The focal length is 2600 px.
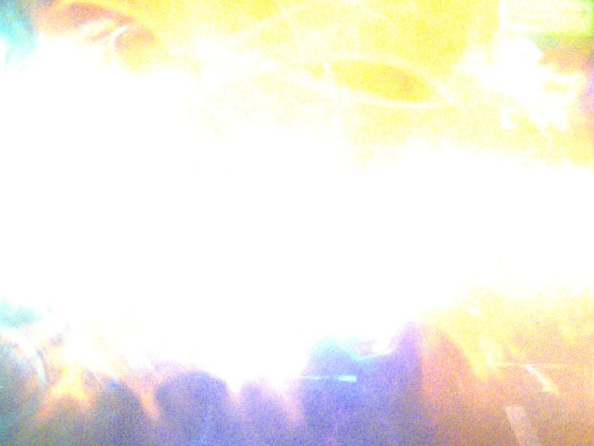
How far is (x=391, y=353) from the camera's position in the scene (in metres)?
14.4

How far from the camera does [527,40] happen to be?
61.7 metres

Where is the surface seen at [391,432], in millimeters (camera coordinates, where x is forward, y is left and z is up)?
(14405, -526, -1153)

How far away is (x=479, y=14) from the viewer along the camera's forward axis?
203 feet

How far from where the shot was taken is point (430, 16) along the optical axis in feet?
203

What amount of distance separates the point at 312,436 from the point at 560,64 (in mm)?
48026

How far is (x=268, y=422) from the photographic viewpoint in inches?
565

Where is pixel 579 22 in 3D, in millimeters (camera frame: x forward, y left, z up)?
(61609, -6711, 4739)

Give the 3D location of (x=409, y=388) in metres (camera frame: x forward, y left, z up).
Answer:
(14.42, -0.62, -0.91)

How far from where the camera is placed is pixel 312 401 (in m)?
14.4

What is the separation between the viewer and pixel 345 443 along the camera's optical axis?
14.3m

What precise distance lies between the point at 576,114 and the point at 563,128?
0.47 metres

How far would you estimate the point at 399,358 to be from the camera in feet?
47.4

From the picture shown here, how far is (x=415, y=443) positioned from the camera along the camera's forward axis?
1435cm
